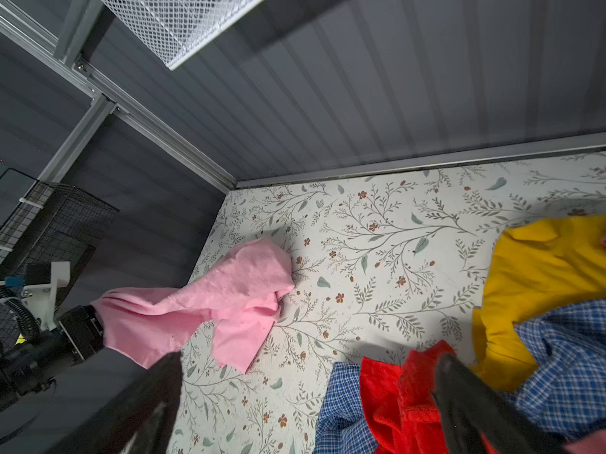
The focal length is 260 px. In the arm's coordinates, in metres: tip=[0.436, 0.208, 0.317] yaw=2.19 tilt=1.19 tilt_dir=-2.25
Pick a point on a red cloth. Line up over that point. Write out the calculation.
Red cloth: pixel (406, 390)
Spot straight below the gripper: (427, 397)
Error right in the image ≈ -0.018 m
Error up in the image ≈ 0.007 m
Image right, in the arm's axes = (cos(yaw), sin(yaw)) = (cos(2.19), sin(2.19)) = (-0.580, 0.814)
Image up, in the arm's axes = (-sin(yaw), cos(yaw)) = (-0.814, -0.580)
Move = error right · image right + error up · image up = -0.018 · (-0.580, 0.814) + 0.007 · (-0.814, -0.580) = (0.005, -0.019) m
New position = tip + move = (0.436, 0.208) + (0.005, -0.019) = (0.441, 0.189) m
Distance to move = √(0.005² + (-0.019)²) = 0.01965 m
Lined up before moving (within 0.02 m)? 0.01965 < 0.02, so yes
